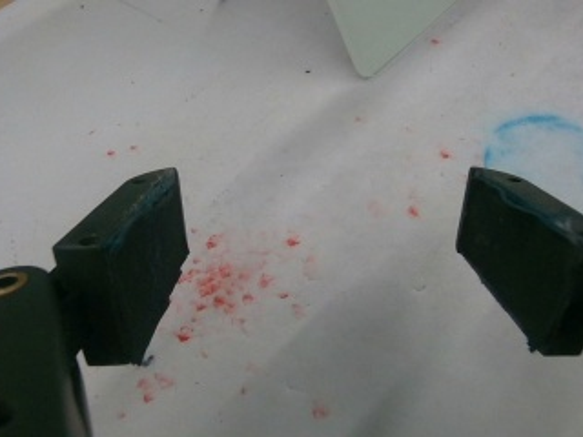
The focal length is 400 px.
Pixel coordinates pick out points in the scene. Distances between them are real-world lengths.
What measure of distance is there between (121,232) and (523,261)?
83 mm

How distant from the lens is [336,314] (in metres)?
0.133

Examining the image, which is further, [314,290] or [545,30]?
[545,30]

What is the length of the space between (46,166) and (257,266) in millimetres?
136

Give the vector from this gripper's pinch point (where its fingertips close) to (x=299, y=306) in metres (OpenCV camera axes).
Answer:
(-0.005, 0.035, 0.030)

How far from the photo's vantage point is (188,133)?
0.645 feet

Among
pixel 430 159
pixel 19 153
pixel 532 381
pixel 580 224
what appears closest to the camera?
pixel 580 224

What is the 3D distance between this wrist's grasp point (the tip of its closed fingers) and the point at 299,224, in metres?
0.048

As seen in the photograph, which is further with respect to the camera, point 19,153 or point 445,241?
point 19,153

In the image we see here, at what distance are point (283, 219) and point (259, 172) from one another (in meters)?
0.028

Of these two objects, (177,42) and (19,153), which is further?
(177,42)

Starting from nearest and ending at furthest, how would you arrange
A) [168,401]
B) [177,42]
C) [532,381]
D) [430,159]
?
1. [532,381]
2. [168,401]
3. [430,159]
4. [177,42]

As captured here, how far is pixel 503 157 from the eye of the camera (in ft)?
0.491

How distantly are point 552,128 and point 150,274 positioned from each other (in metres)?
0.156

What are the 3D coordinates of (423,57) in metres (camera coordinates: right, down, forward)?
(0.064, -0.078, 0.188)

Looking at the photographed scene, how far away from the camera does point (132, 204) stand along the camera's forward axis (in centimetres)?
8.5

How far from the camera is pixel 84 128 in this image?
217 mm

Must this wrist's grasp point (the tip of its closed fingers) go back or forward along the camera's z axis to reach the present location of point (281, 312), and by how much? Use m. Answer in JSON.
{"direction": "forward", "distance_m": 0.030}

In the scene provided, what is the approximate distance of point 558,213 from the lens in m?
0.079

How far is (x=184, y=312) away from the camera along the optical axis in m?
0.146

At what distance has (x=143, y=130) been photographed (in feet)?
0.675

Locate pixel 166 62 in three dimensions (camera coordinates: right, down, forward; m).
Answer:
(-0.073, -0.092, 0.234)

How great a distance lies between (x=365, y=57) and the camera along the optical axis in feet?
0.599

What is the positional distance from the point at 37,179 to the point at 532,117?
232 millimetres

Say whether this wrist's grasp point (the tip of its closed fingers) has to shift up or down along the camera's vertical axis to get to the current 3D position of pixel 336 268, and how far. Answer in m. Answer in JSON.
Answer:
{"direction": "down", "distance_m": 0.023}

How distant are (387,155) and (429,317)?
69 millimetres

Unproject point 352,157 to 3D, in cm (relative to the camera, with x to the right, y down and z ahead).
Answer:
(2.6, -2.6, 16.6)
